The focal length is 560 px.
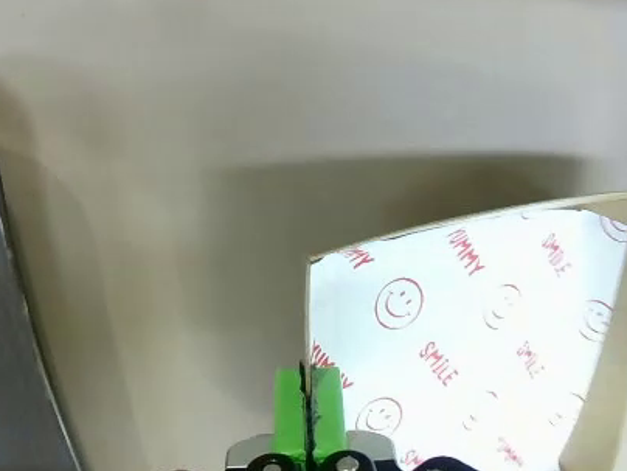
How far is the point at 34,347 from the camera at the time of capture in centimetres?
19.2

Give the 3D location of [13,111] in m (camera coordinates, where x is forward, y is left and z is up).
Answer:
(0.168, 0.102, 0.041)

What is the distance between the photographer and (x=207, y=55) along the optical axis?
0.170 metres

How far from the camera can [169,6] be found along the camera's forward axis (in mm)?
163

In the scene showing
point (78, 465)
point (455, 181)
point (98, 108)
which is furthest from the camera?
point (78, 465)

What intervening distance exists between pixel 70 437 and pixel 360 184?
159mm

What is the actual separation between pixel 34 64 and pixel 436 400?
17.4cm

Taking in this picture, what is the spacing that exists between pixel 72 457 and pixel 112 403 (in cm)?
3.5

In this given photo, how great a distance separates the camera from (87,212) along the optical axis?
0.602ft

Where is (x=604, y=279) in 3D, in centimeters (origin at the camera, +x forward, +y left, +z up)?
(19.0, -10.8, -1.7)

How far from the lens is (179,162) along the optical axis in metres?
0.181

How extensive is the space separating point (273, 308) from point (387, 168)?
0.065 m

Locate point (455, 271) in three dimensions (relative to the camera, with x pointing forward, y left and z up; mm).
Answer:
(171, -44, -11)

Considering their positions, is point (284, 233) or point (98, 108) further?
point (284, 233)

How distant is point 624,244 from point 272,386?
0.476ft

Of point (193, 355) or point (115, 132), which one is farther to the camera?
point (193, 355)

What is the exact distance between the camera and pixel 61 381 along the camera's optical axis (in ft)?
0.676

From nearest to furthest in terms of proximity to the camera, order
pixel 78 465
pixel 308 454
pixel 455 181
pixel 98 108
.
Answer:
pixel 308 454
pixel 98 108
pixel 455 181
pixel 78 465

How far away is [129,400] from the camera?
21.3cm

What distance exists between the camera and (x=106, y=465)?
224 mm

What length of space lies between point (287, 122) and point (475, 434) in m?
0.129

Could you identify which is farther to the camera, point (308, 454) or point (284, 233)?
point (284, 233)

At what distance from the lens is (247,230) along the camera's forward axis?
19.2cm
